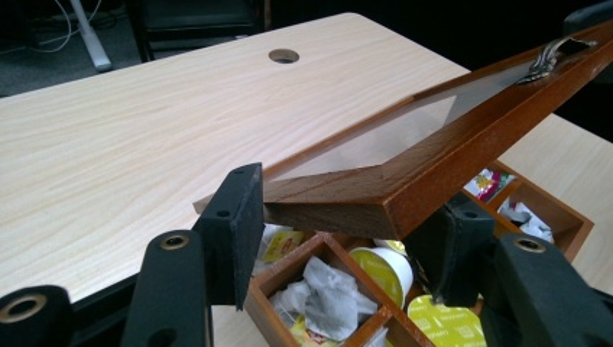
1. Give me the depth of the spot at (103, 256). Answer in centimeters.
25.1 centimeters.
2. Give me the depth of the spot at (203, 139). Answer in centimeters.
35.4 centimeters.
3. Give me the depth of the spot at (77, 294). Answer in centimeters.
23.0 centimeters.
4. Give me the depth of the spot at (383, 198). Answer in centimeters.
6.3 centimeters.
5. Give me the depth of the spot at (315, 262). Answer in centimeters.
21.7 centimeters.
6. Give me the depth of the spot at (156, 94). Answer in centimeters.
40.2 centimeters.
